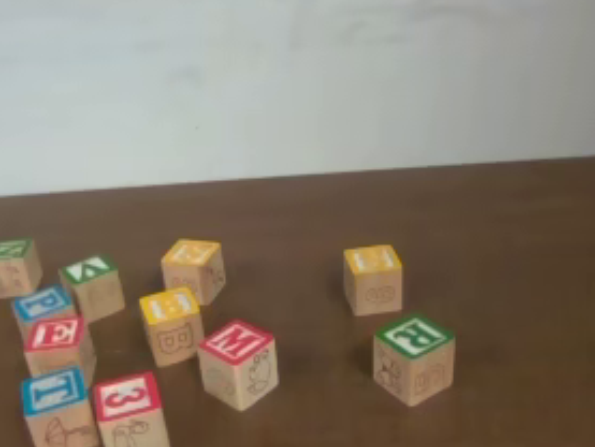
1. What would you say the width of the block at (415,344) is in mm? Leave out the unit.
38
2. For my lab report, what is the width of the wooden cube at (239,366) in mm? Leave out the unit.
40
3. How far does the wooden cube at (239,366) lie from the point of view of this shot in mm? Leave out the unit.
351
